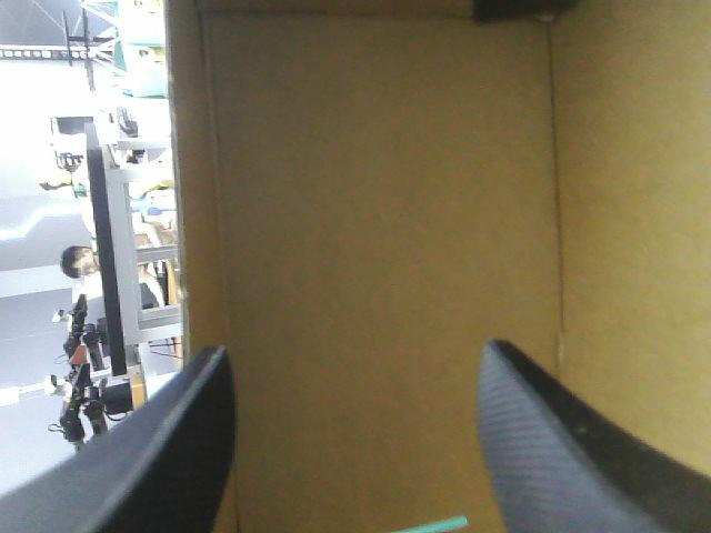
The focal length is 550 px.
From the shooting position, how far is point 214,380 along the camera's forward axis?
10.4cm

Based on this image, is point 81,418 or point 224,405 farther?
point 81,418

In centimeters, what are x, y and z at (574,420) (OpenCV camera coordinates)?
(3.4, 2.8, 8.4)

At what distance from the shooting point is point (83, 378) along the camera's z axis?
5.687 feet

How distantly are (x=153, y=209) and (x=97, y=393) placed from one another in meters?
1.96

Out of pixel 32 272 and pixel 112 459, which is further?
pixel 32 272

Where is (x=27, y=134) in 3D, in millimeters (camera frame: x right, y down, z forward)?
(-2042, -657, 3503)

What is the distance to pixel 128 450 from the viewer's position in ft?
0.25

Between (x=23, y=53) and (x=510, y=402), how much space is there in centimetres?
406.7

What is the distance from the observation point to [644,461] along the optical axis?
0.07 metres

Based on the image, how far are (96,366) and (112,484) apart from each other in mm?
1991

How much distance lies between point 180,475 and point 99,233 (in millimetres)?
1618

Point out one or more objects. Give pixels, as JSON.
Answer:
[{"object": "inner wall", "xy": [378, 200]}]

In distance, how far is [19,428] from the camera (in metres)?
3.06

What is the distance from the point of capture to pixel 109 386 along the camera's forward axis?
1780 mm

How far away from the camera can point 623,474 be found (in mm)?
70

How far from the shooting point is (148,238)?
348.5 centimetres

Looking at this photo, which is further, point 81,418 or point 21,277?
point 21,277
